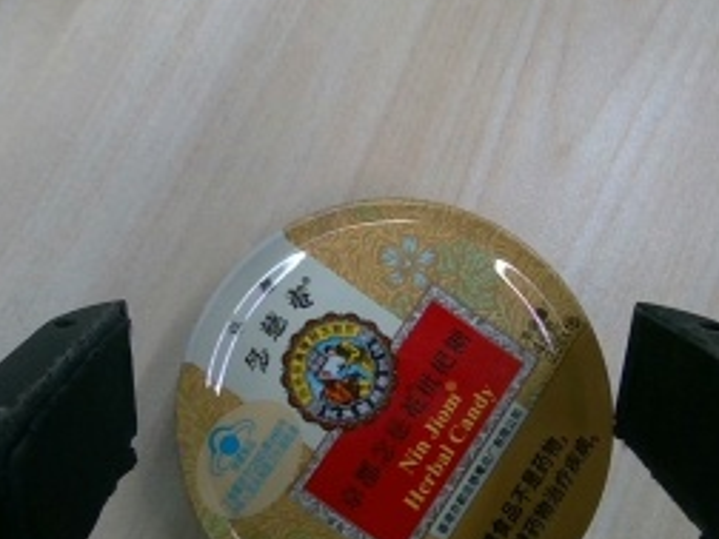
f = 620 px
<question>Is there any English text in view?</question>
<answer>Yes, there is.</answer>
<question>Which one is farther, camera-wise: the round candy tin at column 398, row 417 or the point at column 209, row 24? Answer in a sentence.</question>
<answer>Ranking the round candy tin at column 398, row 417 and the point at column 209, row 24 by depth, the farther comes out as the point at column 209, row 24.</answer>
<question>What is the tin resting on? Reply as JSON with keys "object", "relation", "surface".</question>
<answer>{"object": "tin", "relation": "on", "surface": "light wood-grain surface"}</answer>
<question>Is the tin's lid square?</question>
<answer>No, it's round.</answer>
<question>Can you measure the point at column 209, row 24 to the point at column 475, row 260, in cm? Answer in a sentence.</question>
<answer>A string stretched from the point at column 209, row 24 to the point at column 475, row 260 would measure 7.5 centimeters.</answer>
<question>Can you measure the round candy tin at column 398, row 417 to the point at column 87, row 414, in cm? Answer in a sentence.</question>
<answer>The 3D distance between the round candy tin at column 398, row 417 and the point at column 87, row 414 comes to 4.6 centimeters.</answer>
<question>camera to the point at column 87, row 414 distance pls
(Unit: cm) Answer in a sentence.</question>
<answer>As far as I can tell, the point at column 87, row 414 is 7.5 centimeters from the camera.</answer>
